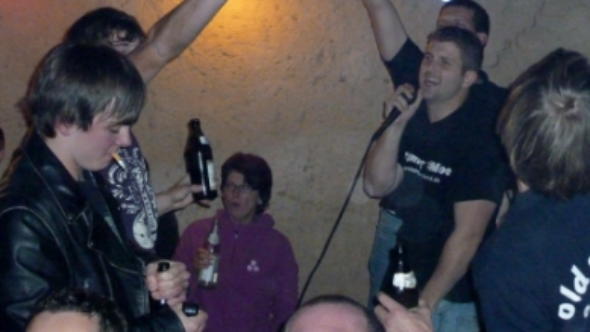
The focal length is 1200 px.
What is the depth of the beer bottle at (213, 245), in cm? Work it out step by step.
Edge pixels: (216, 215), (211, 288)
Actual size ≈ 24.9 cm
Size in the image = √((216 - 211)² + (288 - 215)²) = 73 px
Distance from the camera = focal length × actual size / size in the image = 1200 × 24.9 / 73 = 409.3 cm
